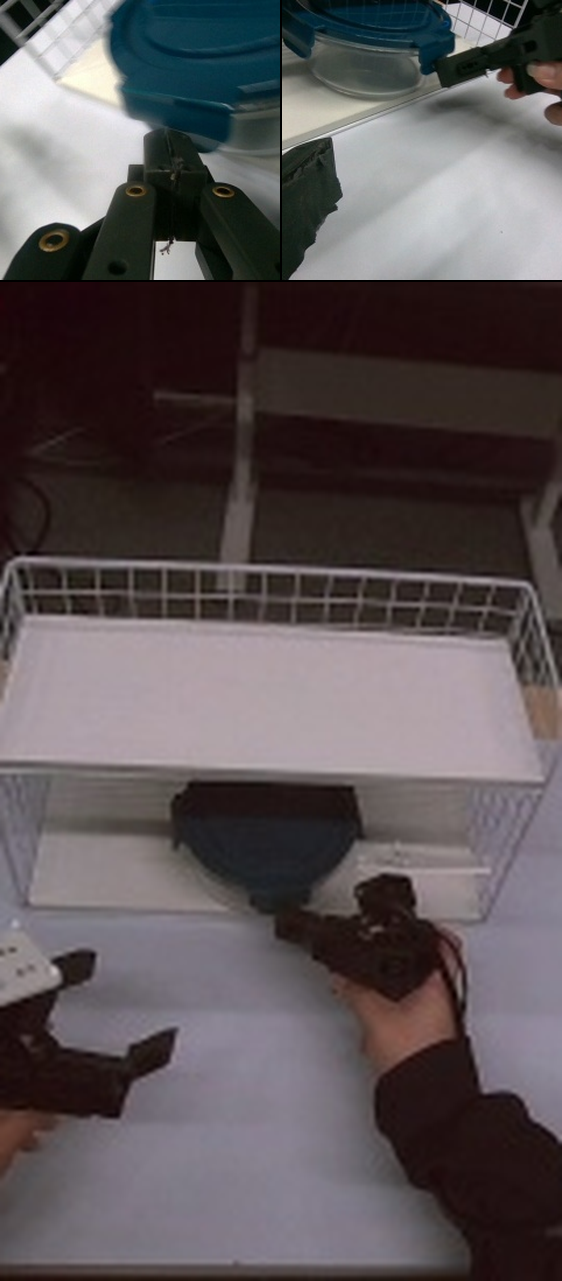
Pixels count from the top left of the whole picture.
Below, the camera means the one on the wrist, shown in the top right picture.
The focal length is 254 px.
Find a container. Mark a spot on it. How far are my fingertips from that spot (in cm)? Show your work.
Where the fingertips would meet: at (456, 156), depth ~ 11.4 cm
Container: at (363, 52), depth ~ 21.0 cm
Ahead = object depth - fingertip depth = 21.0 - 11.4 = 9.6 cm
Right of the fingertips ~ -6.9 cm
Down from the fingertips ~ -8.0 cm
Straight-line distance = sqrt(ahead**2 + right**2 + down**2) = sqrt(9.6**2 + (-6.9)**2 + (-8.0)**2) = 14.3 cm
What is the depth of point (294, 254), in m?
0.062
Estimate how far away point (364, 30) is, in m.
0.201
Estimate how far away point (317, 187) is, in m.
0.070
